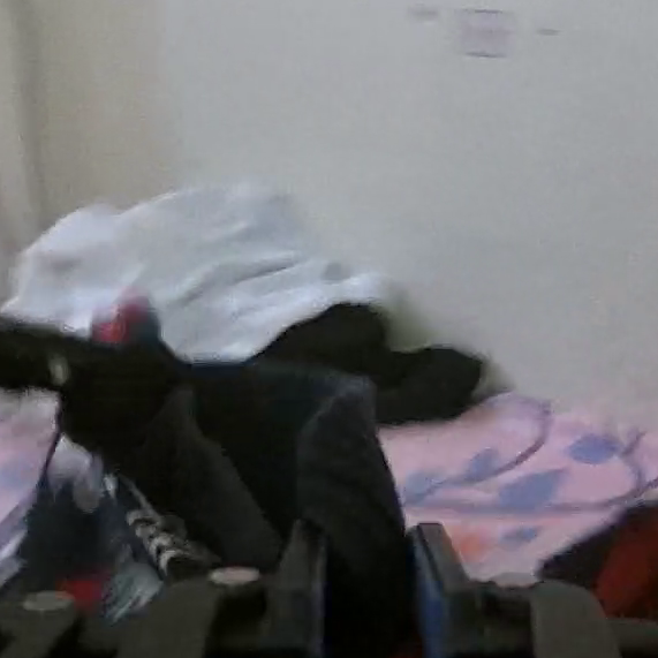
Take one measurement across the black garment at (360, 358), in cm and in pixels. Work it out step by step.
Actual size ≈ 11.1 cm
Edge pixels: (291, 327), (468, 408)
Size in pixels = sqrt((468 - 291)^2 + (408 - 327)^2) = 195 px
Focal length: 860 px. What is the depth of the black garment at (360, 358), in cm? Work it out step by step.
Distance from the camera = focal length * actual size / size in pixels = 860 * 11.1 / 195 = 49.0 cm
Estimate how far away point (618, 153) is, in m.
0.38
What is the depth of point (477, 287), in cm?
47.9
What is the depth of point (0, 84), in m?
0.76
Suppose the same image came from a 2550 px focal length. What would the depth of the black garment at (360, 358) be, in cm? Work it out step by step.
Distance from the camera = focal length * actual size / size in pixels = 2550 * 11.1 / 195 = 145.2 cm
